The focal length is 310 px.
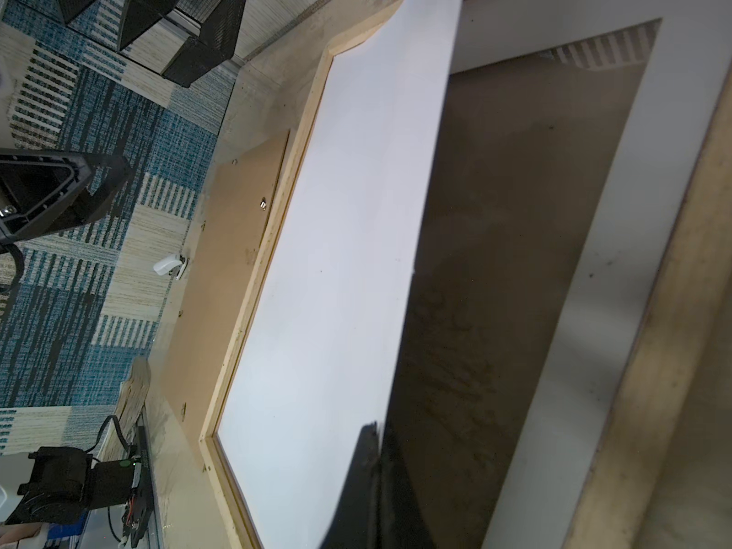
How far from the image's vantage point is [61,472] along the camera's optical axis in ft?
1.540

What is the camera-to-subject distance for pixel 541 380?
13.4cm

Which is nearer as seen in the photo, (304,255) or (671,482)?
(671,482)

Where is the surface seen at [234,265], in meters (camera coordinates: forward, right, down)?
(0.444, -0.185, -0.013)

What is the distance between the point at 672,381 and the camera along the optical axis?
102 mm

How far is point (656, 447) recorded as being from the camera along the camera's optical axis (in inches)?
4.00

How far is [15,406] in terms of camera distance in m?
0.682

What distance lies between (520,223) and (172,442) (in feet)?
1.813

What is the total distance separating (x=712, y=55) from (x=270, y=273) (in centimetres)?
32.4

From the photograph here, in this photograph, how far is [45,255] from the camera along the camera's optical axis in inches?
25.74

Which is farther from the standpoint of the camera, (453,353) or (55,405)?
(55,405)

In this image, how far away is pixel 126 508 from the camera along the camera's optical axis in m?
0.530

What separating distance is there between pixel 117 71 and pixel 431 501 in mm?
889

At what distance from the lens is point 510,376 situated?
0.470 ft

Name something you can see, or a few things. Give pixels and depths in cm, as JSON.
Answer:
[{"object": "white mat", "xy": [631, 228], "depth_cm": 11.9}]

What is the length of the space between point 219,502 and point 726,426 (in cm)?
34.9

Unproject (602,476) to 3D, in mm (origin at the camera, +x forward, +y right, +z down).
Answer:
(111, 87, 69)

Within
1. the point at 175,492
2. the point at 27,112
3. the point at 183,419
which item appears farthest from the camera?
the point at 27,112
